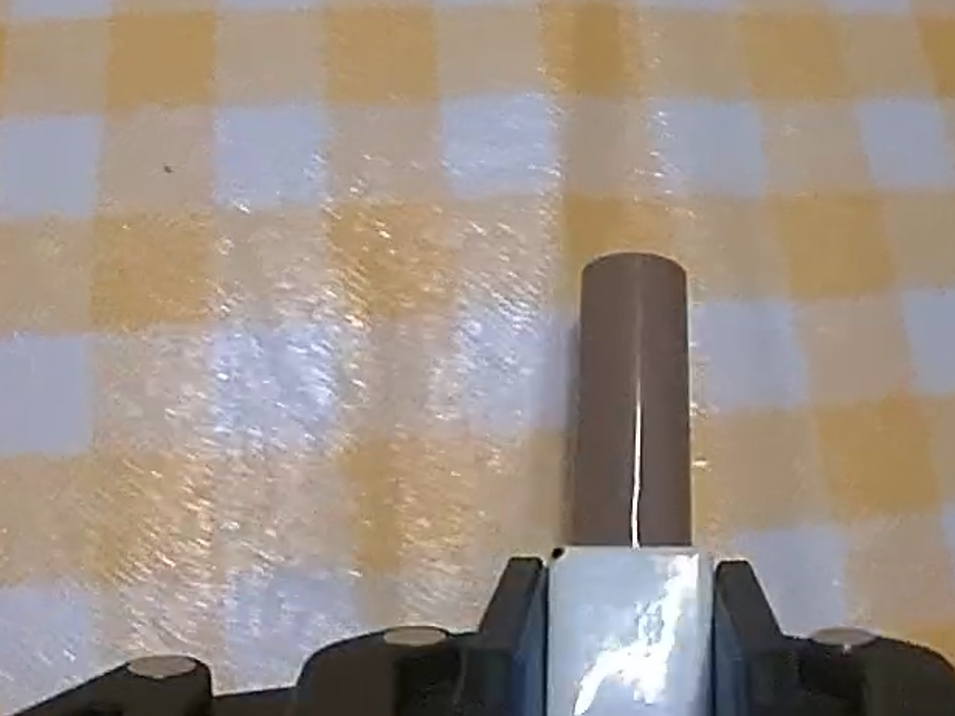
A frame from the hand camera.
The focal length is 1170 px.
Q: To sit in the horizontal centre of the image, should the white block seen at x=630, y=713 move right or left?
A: left
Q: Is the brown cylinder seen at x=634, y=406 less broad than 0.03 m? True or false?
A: true
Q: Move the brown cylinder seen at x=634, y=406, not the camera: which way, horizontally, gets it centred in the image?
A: left
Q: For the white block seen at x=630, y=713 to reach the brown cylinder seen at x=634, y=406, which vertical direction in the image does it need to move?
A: up
